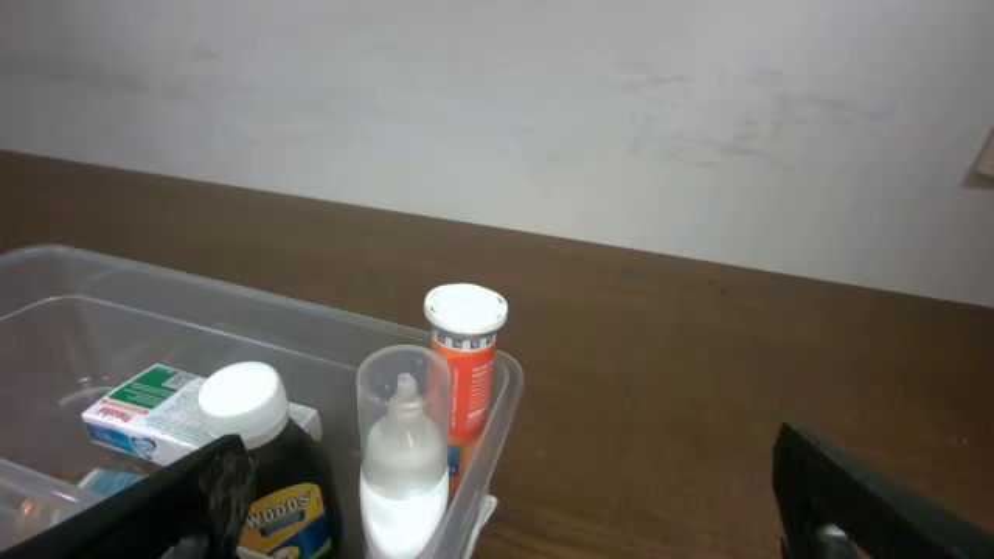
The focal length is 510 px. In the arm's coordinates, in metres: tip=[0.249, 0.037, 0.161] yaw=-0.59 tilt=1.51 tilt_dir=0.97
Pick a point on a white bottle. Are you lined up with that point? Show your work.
White bottle: at (406, 455)
Going straight down, the gripper lands: below the picture
Error right in the picture ≈ -0.024 m
Error up in the picture ≈ 0.050 m
Picture right, in the arm's axes = (cos(yaw), sin(yaw)) = (cos(-0.59), sin(-0.59)) = (0.831, -0.556)
Picture up, in the arm's axes = (-sin(yaw), cos(yaw)) = (0.556, 0.831)
Move = error right · picture right + error up · picture up = -0.024 · (0.831, -0.556) + 0.050 · (0.556, 0.831) = (0.008, 0.055) m
Goal = tip + move = (0.249, 0.037) + (0.008, 0.055) = (0.257, 0.092) m
Distance to move = √(0.008² + 0.055²) = 0.056 m
Lined up (within 0.02 m)? 0.056 ≥ 0.02, so no
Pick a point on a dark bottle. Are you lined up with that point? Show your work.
Dark bottle: at (291, 530)
Going straight down, the gripper lands: below the picture
Error right in the picture ≈ -0.076 m
Error up in the picture ≈ 0.068 m
Picture right, in the arm's axes = (cos(yaw), sin(yaw)) = (cos(-0.59), sin(-0.59)) = (0.831, -0.556)
Picture up, in the arm's axes = (-sin(yaw), cos(yaw)) = (0.556, 0.831)
Move = error right · picture right + error up · picture up = -0.076 · (0.831, -0.556) + 0.068 · (0.556, 0.831) = (-0.025, 0.099) m
Goal = tip + move = (0.249, 0.037) + (-0.025, 0.099) = (0.224, 0.136) m
Distance to move = √((-0.025)² + 0.099²) = 0.102 m
Lined up (within 0.02 m)? 0.102 ≥ 0.02, so no
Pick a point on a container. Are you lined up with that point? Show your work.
Container: at (104, 315)
Going straight down, the gripper lands: below the picture
Error right in the picture ≈ -0.251 m
Error up in the picture ≈ 0.213 m
Picture right, in the arm's axes = (cos(yaw), sin(yaw)) = (cos(-0.59), sin(-0.59)) = (0.831, -0.556)
Picture up, in the arm's axes = (-sin(yaw), cos(yaw)) = (0.556, 0.831)
Move = error right · picture right + error up · picture up = -0.251 · (0.831, -0.556) + 0.213 · (0.556, 0.831) = (-0.090, 0.317) m
Goal = tip + move = (0.249, 0.037) + (-0.090, 0.317) = (0.159, 0.354) m
Distance to move = √((-0.090)² + 0.317²) = 0.330 m
Lined up (within 0.02 m)? 0.330 ≥ 0.02, so no
